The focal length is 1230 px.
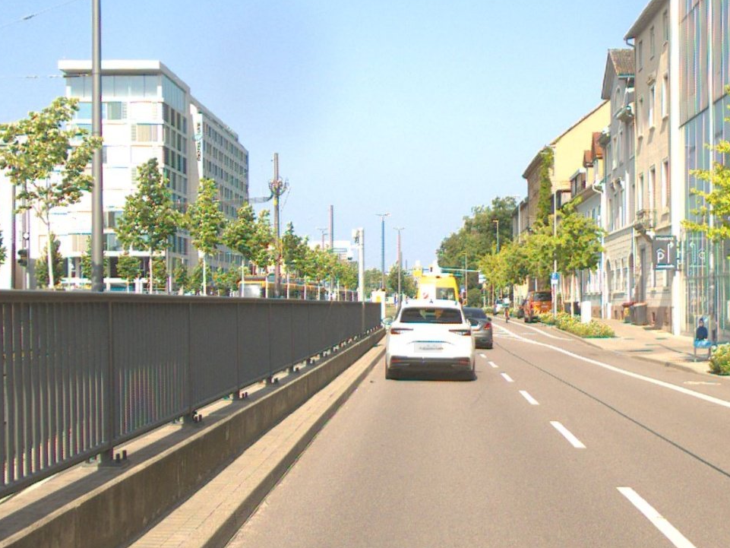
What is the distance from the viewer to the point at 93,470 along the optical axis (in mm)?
7233

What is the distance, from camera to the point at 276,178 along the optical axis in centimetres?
7492

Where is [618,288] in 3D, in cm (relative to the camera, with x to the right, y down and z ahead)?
(1518, 83, 7247)

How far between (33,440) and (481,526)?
3.45 meters

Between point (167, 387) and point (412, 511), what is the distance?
199cm

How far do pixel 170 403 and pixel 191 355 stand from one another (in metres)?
0.88

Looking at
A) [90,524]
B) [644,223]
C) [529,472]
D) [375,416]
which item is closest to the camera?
[90,524]

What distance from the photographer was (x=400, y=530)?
8.24 m

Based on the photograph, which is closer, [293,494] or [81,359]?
[81,359]

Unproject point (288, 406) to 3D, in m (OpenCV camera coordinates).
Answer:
(-0.92, 1.51, 14.77)

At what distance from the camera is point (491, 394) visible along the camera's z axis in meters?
20.6

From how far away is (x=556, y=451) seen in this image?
12.7m

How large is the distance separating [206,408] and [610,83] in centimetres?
6715

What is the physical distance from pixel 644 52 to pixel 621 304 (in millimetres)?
15352

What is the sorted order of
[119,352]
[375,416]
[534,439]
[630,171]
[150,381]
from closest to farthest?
[119,352] < [150,381] < [534,439] < [375,416] < [630,171]

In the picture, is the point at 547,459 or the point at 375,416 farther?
the point at 375,416

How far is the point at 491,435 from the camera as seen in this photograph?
46.8 ft

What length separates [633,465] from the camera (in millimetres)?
11490

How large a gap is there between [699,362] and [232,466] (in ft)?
78.5

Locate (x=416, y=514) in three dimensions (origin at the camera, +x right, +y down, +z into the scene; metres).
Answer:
(0.37, 1.65, 8.79)

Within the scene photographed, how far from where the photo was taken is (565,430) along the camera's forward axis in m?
14.8

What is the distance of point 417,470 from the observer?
444 inches

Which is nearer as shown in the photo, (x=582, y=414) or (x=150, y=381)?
(x=150, y=381)
